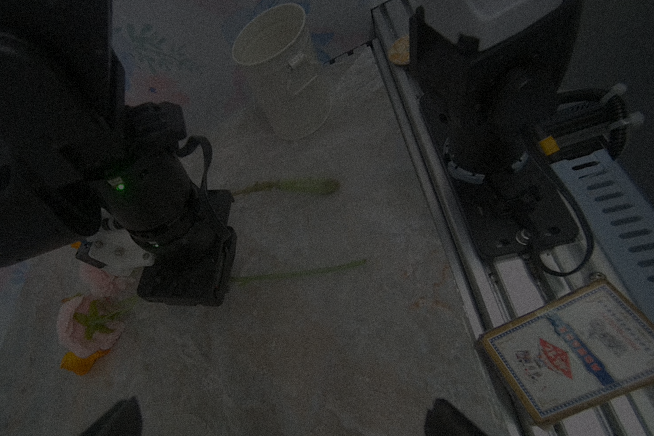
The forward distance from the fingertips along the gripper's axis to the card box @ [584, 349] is 3 inches.
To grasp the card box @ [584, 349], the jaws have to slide right.
